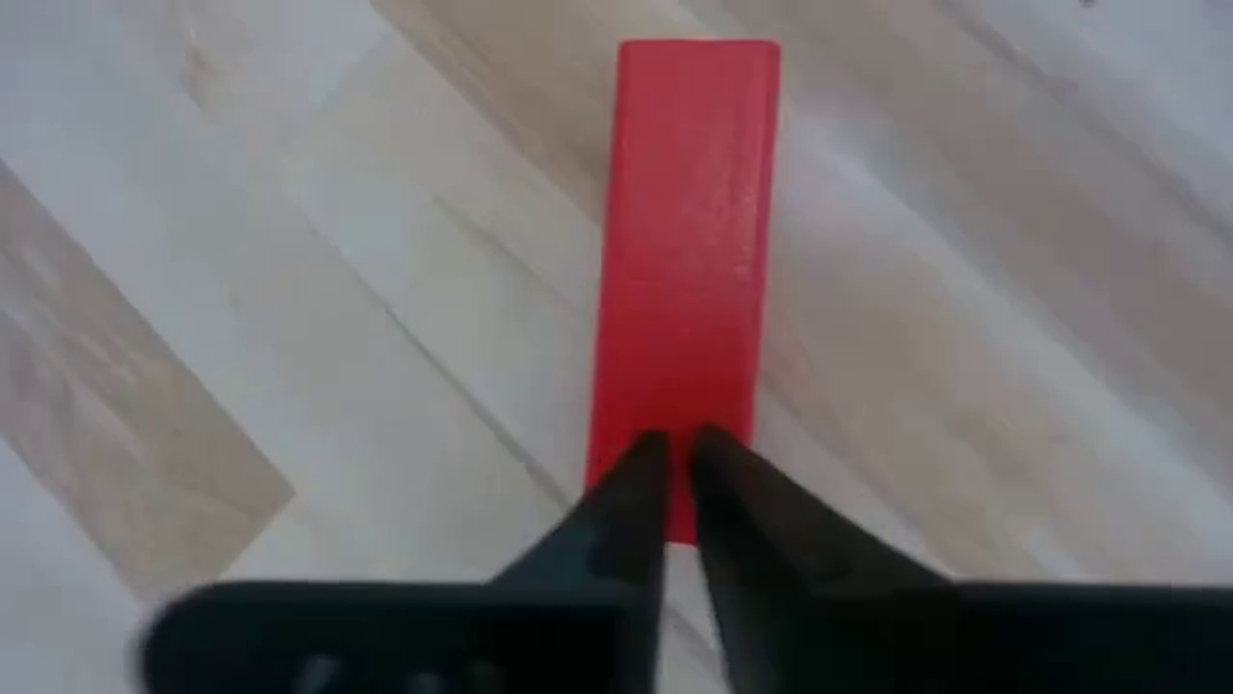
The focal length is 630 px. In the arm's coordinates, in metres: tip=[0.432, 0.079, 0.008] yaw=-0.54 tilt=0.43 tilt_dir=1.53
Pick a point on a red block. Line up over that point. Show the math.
Red block: at (696, 85)
Going straight down, the gripper lands at: (686, 449)
Gap right in the picture ≈ 0.004 m
Gap up in the picture ≈ 0.060 m
Picture right, in the arm's axes = (cos(yaw), sin(yaw)) = (cos(-0.54), sin(-0.54)) = (0.858, -0.514)
Picture up, in the arm's axes = (-sin(yaw), cos(yaw)) = (0.514, 0.858)
Move = gap right * picture right + gap up * picture up = 0.004 * (0.858, -0.514) + 0.060 * (0.514, 0.858) = (0.034, 0.049) m
New position = tip + move = (0.432, 0.079) + (0.034, 0.049) = (0.466, 0.128) m
Distance to move = sqrt(0.034^2 + 0.049^2) = 0.060 m
Lined up before moving (within 0.02 m)? 0.060 >= 0.02, so no
